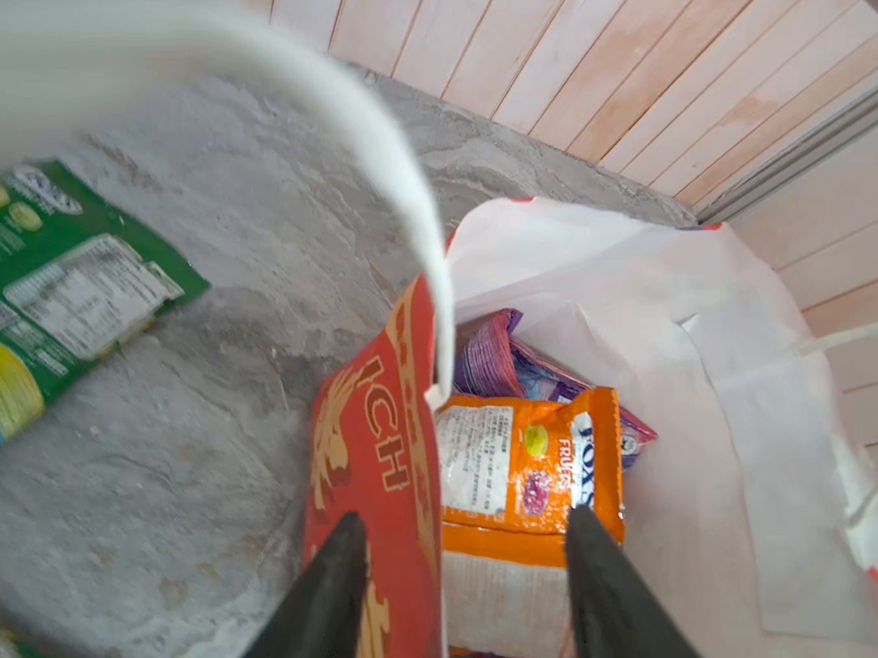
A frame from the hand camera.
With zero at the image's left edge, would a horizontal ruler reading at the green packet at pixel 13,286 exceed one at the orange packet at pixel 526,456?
No.
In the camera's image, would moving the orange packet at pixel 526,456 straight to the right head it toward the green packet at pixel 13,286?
No.
